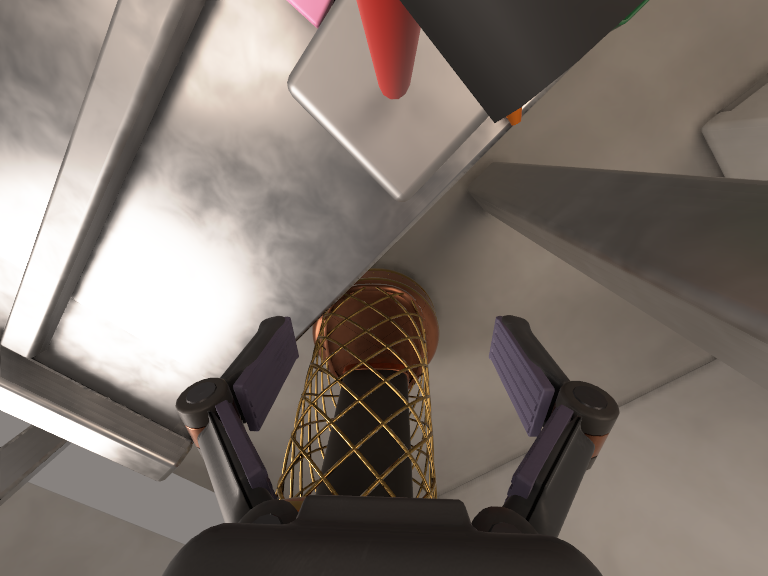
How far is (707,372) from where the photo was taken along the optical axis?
4.397 feet

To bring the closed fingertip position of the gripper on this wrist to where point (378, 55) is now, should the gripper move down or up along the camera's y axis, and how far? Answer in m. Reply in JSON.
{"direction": "up", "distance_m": 0.135}

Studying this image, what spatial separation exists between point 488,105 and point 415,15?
0.83 inches

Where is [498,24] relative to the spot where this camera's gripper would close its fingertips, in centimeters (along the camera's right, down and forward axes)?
(1.4, -6.5, -9.2)

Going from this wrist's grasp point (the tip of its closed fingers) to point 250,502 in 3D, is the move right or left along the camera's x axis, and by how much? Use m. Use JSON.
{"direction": "left", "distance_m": 0.037}

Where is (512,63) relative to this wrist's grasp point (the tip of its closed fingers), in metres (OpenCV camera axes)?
(0.018, -0.061, -0.089)

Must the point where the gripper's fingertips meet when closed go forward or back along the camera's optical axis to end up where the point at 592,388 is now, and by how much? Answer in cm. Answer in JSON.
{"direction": "back", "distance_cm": 5.0}

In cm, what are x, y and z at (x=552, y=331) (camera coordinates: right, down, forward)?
(82.2, 21.2, 132.5)

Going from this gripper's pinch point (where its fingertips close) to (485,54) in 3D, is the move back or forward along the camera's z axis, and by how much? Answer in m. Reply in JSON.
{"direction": "back", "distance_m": 0.088}

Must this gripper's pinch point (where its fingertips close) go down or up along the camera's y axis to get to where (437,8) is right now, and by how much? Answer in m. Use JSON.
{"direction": "up", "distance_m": 0.071}

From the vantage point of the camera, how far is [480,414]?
159.8cm

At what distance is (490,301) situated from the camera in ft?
4.155

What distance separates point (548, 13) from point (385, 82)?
0.167 metres

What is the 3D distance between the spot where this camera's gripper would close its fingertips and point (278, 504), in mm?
83

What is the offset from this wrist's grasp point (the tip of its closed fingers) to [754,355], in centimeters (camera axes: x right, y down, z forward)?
(30.3, 3.2, 9.0)

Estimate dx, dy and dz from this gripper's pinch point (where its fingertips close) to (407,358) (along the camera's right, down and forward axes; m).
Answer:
(0.098, 0.283, 1.047)

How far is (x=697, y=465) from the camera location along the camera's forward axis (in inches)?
46.22

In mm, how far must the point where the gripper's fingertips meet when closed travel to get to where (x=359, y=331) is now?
1013

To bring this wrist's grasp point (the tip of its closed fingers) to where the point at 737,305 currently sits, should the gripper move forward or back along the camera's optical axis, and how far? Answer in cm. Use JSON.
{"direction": "forward", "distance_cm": 8.2}
